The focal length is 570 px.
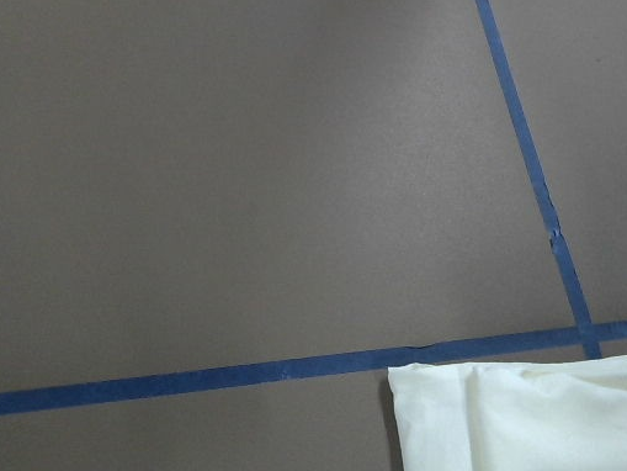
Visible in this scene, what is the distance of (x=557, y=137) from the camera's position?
0.358m

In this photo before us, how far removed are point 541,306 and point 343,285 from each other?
112mm

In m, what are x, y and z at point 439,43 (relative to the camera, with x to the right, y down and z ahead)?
(0.084, -0.128, 0.378)

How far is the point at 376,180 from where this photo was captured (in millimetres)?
332

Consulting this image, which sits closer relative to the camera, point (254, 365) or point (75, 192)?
point (254, 365)

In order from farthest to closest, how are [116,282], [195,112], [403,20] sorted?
[403,20], [195,112], [116,282]

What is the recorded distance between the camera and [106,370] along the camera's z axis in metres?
0.278

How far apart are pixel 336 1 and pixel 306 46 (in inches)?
1.75

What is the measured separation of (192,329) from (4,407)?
0.089 meters

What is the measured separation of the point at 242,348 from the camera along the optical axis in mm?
287

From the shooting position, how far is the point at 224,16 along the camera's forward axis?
369 millimetres

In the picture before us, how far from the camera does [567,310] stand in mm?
312

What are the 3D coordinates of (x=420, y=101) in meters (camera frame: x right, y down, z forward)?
(0.068, -0.084, 0.358)

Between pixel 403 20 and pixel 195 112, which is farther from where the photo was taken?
pixel 403 20

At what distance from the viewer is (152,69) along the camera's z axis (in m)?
0.347

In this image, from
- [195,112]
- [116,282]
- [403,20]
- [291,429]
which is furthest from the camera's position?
[403,20]

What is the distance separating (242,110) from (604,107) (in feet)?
0.780

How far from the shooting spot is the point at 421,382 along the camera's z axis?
282mm

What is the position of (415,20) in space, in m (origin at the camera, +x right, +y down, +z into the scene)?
(0.069, -0.145, 0.384)

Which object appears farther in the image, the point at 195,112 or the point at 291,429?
the point at 195,112

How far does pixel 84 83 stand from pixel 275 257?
0.502ft

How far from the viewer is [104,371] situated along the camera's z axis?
0.911ft

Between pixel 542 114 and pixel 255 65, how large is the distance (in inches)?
7.33
